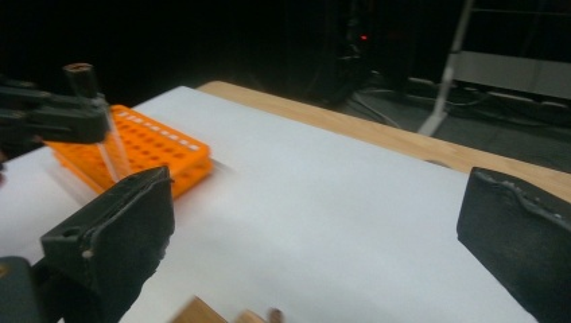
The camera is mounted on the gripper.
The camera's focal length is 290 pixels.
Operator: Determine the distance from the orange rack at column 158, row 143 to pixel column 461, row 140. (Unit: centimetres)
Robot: 156
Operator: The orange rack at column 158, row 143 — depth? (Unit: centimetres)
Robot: 39
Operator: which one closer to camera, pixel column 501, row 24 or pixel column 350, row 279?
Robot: pixel column 350, row 279
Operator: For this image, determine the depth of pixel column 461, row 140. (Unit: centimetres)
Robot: 151
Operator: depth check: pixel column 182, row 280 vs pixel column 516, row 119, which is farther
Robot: pixel column 516, row 119
